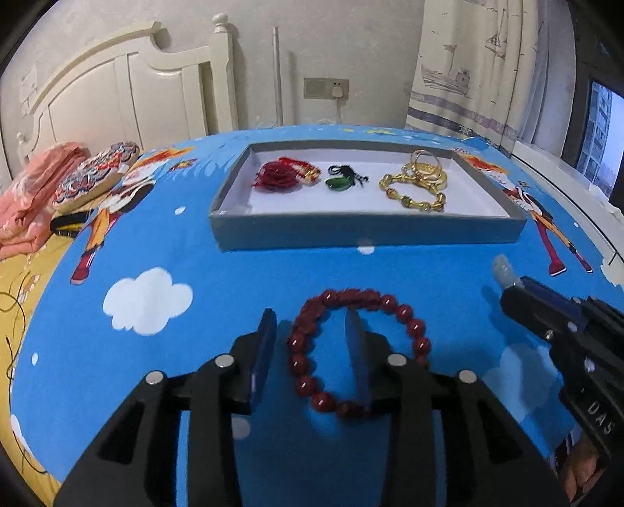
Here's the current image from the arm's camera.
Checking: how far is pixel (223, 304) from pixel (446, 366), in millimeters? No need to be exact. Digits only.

141

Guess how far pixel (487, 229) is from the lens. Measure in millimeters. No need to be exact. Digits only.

171

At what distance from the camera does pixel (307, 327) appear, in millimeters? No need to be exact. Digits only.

128

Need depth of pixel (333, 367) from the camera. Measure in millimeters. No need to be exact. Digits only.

116

